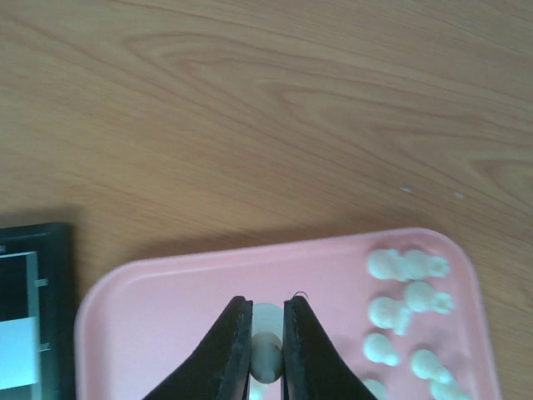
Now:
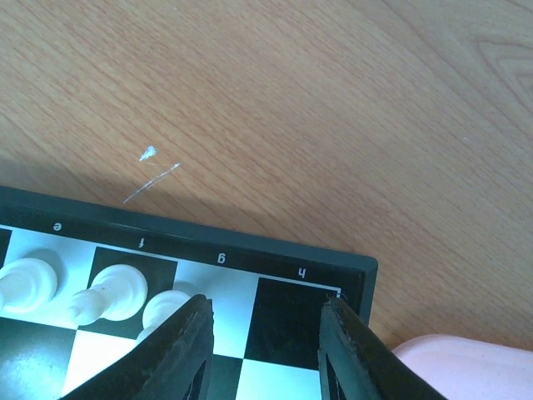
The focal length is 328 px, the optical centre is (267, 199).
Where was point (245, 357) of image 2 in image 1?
out of view
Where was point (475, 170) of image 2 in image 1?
[148, 134]
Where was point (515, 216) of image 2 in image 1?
[188, 158]
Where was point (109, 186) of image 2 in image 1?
out of view
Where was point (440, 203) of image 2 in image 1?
[126, 167]
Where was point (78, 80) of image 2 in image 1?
out of view
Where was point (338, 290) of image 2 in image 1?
[33, 253]
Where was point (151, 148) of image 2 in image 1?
out of view
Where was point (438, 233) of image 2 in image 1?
[129, 189]
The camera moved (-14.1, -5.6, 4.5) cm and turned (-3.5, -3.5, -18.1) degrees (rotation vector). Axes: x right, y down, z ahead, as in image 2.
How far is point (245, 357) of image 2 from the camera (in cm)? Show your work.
In image 1: out of view, so can't triangulate
Depth by eye: about 12.4 cm
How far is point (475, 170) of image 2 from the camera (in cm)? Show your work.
In image 1: (148, 134)
Lens distortion: small
Without the rotation = (148, 134) rotated by (3.5, 3.5, 18.1) degrees = (197, 84)
Parallax in x = 197 - 475 = -278 px
Pixels from centre = 197 - 267 = -70 px
Depth = (focal length * move right - pixels from centre * move ahead) / parallax = (328 * (-14.1) - (-70) * 4.5) / (-278) = (-4624.8 - (-315)) / (-278) = -4309.8 / (-278) = 15.5 cm
